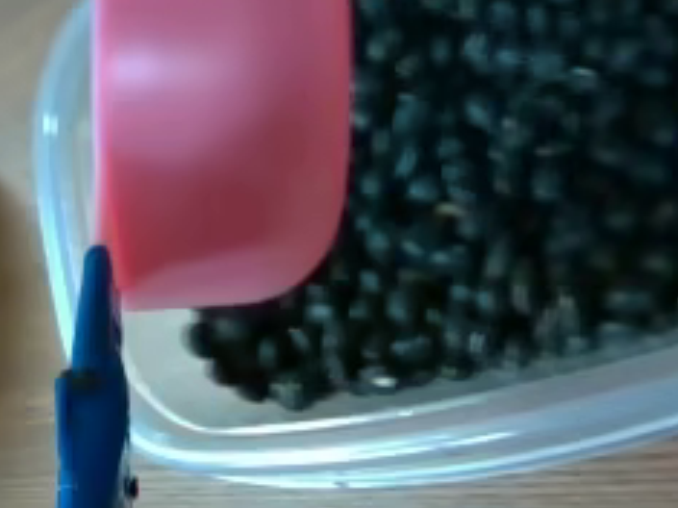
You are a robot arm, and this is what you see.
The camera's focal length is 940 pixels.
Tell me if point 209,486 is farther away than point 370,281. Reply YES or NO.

YES

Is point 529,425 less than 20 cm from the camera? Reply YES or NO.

YES

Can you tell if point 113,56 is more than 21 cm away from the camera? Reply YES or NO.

NO

